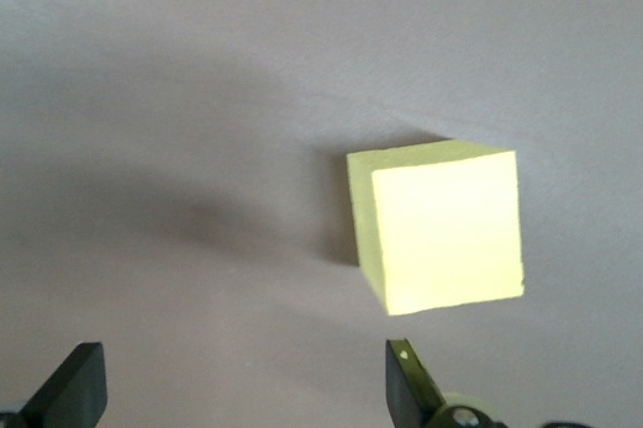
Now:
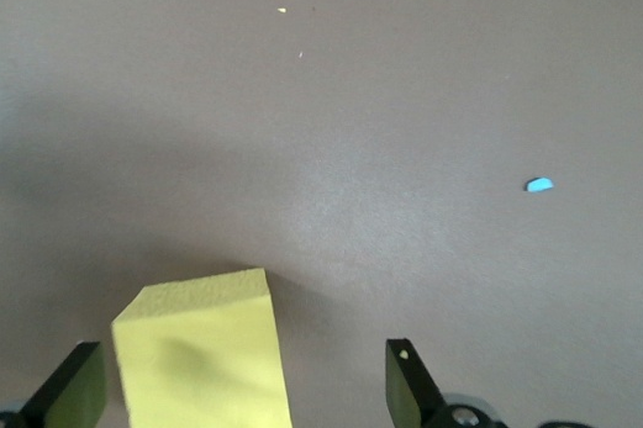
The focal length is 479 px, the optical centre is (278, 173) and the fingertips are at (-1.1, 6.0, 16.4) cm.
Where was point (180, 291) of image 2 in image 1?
[403, 153]
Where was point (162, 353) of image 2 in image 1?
[411, 199]
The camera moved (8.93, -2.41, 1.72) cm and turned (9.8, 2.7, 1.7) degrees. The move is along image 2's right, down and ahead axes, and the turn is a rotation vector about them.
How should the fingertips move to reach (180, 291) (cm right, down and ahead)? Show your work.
In image 1: (403, 153)
Lens distortion: small
With the camera's turn undone = (403, 153) rotated by (-9.8, -2.7, -1.7) degrees = (380, 232)
Parallax in x = 380 - 180 = 200 px
Pixels from centre = 380 - 278 = 102 px
Depth = (focal length * move right - pixels from centre * move ahead) / parallax = (479 * 8.93 - 102 * 1.72) / 200 = (4277.47 - 175.44) / 200 = 4102.03 / 200 = 20.5 cm
Right of the camera = (x - centre x) * depth / focal length = (180 - 278) * 20.5 / 479 = -4.2 cm
Down from the camera = (y - centre y) * depth / focal length = (291 - 173) * 20.5 / 479 = 5.1 cm
Offset = (right, down, depth) - fingertips = (-4.2, 5.1, 20.5) - (-1.1, 6.0, 16.4) = (-3.1, -0.9, 4.1) cm
If I closed now, would that point be between the fingertips? no
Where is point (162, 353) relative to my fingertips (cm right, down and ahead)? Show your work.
In image 1: (411, 199)
Lens distortion: small
With the camera's turn undone = (411, 199) rotated by (-9.8, -2.7, -1.7) degrees = (392, 278)
Parallax in x = 392 - 162 = 230 px
Pixels from centre = 392 - 278 = 114 px
Depth = (focal length * move right - pixels from centre * move ahead) / parallax = (479 * 8.93 - 114 * 1.72) / 230 = (4277.47 - 196.08) / 230 = 4081.39 / 230 = 17.7 cm
Right of the camera = (x - centre x) * depth / focal length = (162 - 278) * 17.7 / 479 = -4.3 cm
Down from the camera = (y - centre y) * depth / focal length = (353 - 173) * 17.7 / 479 = 6.7 cm
Offset = (right, down, depth) - fingertips = (-4.3, 6.7, 17.7) - (-1.1, 6.0, 16.4) = (-3.2, 0.7, 1.3) cm
If I closed now, would that point be between the fingertips? maybe
